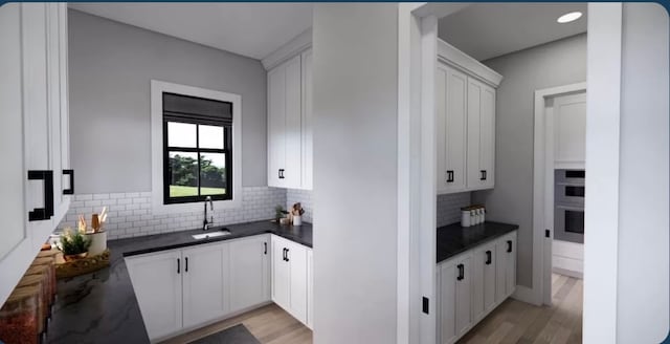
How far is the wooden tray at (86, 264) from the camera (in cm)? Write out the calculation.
Edges: (55, 273), (109, 258)
Physical size ~ 37.0 cm
Size in the image = sqrt((109 - 55)**2 + (273 - 258)**2) = 56 px
Focal length ~ 270 px
Depth = focal length * physical size / size in the image = 270 * 37.0 / 56 = 178.4 cm
